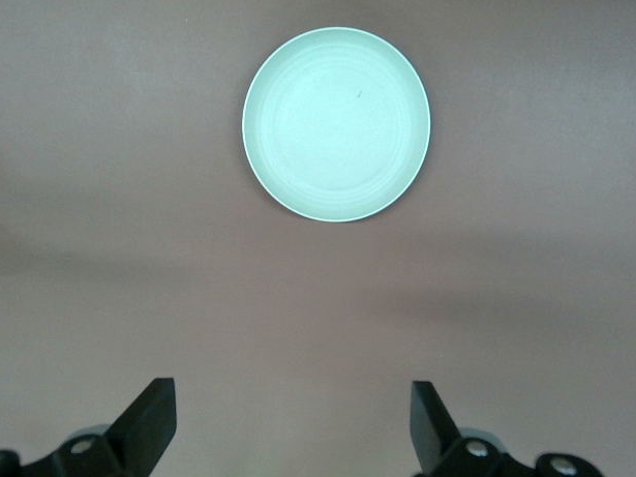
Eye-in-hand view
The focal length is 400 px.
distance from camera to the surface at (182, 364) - 59.2cm
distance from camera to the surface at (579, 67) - 47.5cm
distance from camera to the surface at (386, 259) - 53.9cm
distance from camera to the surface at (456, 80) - 48.5cm
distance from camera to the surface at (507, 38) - 47.2cm
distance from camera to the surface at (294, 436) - 61.1cm
